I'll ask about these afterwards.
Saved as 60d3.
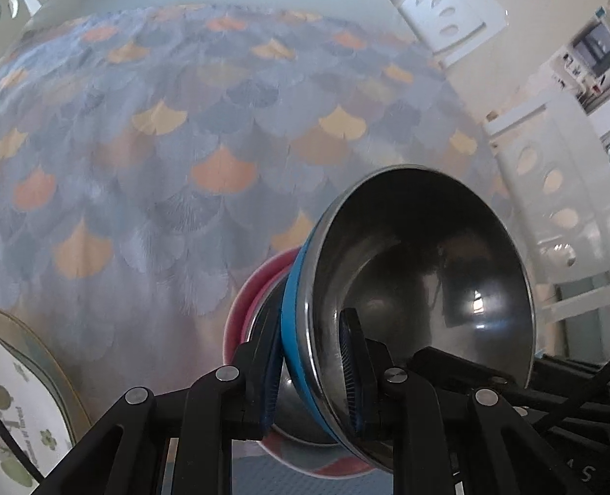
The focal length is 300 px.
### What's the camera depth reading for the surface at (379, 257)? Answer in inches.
5.9

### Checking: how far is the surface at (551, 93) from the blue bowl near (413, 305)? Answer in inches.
19.2

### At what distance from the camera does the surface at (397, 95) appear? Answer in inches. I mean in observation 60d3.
14.0

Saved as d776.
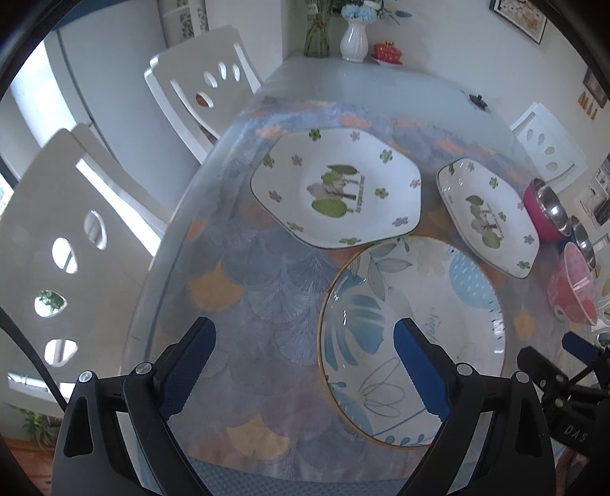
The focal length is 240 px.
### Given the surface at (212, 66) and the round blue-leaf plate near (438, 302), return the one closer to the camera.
round blue-leaf plate near (438, 302)

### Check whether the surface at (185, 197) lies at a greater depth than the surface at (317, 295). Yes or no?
Yes

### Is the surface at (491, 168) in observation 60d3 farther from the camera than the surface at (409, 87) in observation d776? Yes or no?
No

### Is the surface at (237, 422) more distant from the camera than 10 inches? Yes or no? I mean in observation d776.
No

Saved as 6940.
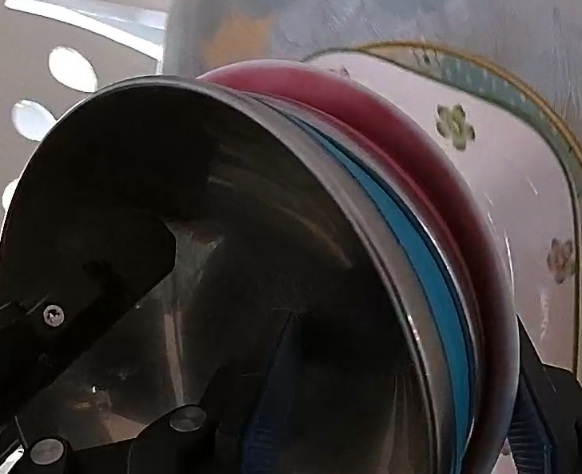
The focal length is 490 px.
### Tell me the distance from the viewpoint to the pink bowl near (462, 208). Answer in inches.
3.5

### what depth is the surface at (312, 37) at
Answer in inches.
10.0

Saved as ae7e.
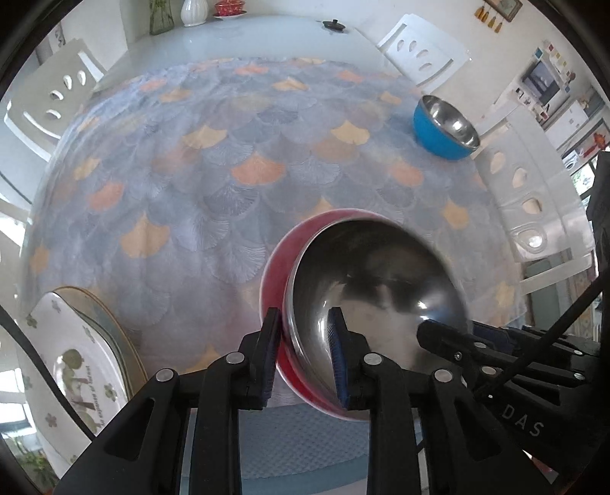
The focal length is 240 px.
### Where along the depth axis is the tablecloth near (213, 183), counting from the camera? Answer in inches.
8.9

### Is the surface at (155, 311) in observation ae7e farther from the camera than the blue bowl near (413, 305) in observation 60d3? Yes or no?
Yes

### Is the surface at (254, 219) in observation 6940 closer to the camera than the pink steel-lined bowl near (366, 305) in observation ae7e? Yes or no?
Yes

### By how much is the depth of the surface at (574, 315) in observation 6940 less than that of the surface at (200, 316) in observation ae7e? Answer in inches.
2.3

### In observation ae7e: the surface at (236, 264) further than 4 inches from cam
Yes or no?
Yes

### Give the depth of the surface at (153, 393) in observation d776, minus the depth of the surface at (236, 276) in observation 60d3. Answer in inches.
-6.7

